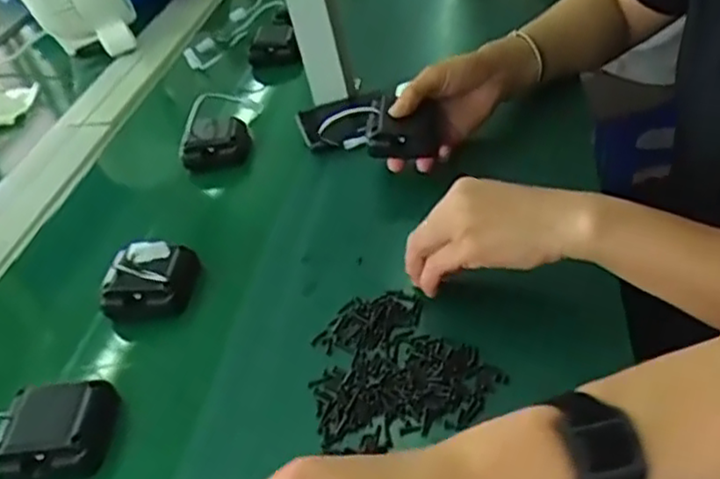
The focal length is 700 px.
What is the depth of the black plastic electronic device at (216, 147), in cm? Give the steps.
Edge pixels: (182, 144), (252, 144)
Actual size: about 7.5 cm
Size in pixels = 252 - 182 = 70 px
Depth = focal length * actual size / size in pixels = 700 * 7.5 / 70 = 75.0 cm
